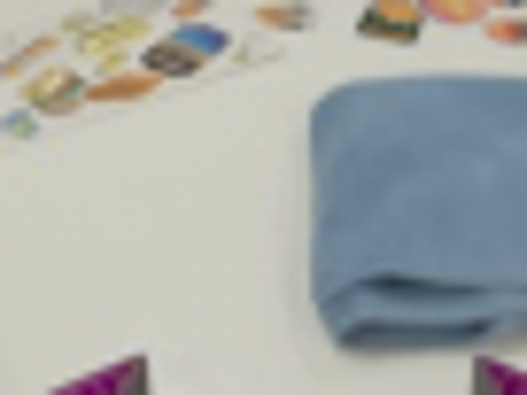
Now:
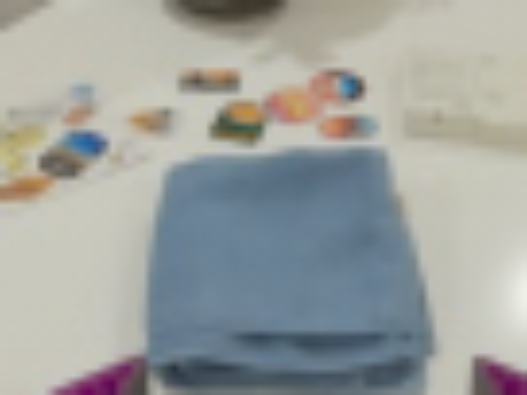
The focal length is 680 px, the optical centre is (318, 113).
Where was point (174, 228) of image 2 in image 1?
[335, 131]
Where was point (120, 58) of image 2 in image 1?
out of view
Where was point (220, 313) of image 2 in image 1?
[408, 241]
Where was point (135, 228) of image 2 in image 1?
[273, 136]
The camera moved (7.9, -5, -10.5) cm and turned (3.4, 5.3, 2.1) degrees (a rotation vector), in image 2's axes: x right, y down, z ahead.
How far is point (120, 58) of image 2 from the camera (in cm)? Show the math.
Match in image 1: out of view, so can't triangulate
Estimated depth ~ 71.8 cm
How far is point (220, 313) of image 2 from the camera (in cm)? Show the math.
Match in image 1: (408, 241)
Lens distortion: too large to triangulate
Estimated depth ~ 42.3 cm
